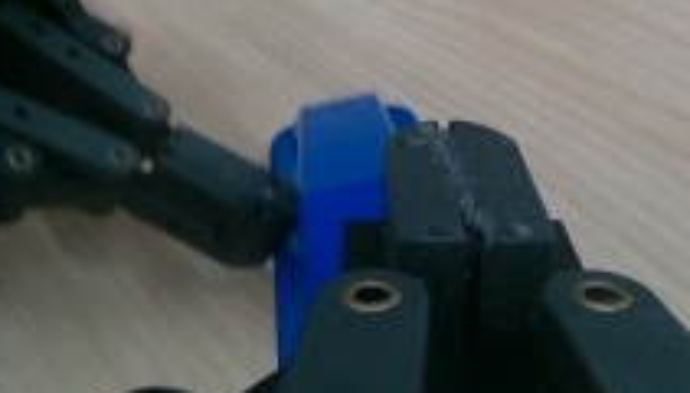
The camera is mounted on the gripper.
Say how far the spot at <138, 240> is from the spot at <685, 171>. I need it in centimeters. Tell me briefly.
Answer: Somewhere around 16.3 cm.
As seen in the photo, which lies farther from the camera: the spot at <138, 240> or the spot at <413, 57>? Answer in a sentence.
Answer: The farther one is the spot at <413, 57>.
Estimate how far from the lens the spot at <685, 171> is. I need it in centimeters. Answer in a sentence.
Answer: The depth is 20.4 cm.
Can you tell me which is farther away, the spot at <331, 188> or the spot at <246, 243>? Tell me briefly.
Answer: Probably the spot at <246, 243>.
